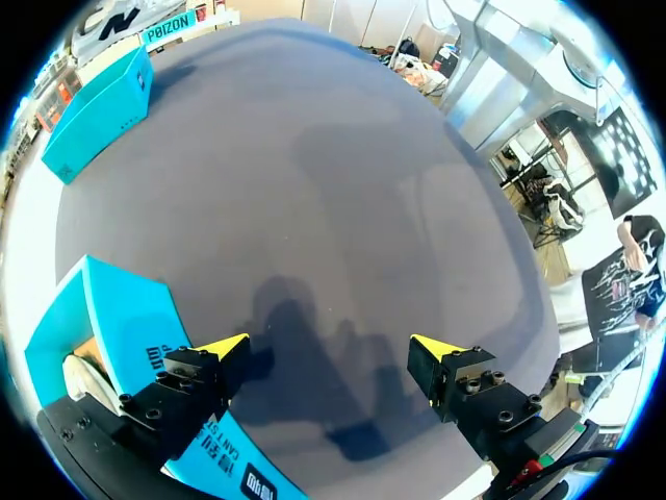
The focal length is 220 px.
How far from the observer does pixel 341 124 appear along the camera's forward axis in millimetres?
337

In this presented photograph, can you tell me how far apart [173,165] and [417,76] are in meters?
2.355

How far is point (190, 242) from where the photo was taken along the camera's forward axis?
0.796 feet

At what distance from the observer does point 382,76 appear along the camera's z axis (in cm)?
42.2

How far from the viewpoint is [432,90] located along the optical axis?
162.6 centimetres

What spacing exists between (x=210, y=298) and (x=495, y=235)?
47.3cm

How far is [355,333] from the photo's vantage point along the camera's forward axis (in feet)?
0.810

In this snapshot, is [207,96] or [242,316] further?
[207,96]

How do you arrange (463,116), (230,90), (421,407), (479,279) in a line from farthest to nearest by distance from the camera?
(463,116) → (230,90) → (479,279) → (421,407)

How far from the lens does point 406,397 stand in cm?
23.2

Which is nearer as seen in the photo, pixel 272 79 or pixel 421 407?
pixel 421 407

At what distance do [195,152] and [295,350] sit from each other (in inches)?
13.02

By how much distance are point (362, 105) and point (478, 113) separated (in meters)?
0.507

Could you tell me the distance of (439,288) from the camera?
0.281 metres

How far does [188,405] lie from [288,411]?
0.213 metres

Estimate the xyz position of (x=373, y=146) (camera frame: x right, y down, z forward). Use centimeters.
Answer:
(7.0, -18.2, 33.2)

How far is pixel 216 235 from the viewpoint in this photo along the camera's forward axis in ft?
0.823

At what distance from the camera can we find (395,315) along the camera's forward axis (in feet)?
0.856

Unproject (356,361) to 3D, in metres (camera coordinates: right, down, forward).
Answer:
(0.029, 0.126, 0.238)

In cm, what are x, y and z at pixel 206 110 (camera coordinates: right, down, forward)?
(-24.2, -27.9, 30.8)

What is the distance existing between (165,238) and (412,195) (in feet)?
1.200

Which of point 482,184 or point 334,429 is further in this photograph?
point 482,184

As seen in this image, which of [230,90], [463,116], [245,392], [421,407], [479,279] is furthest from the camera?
[463,116]
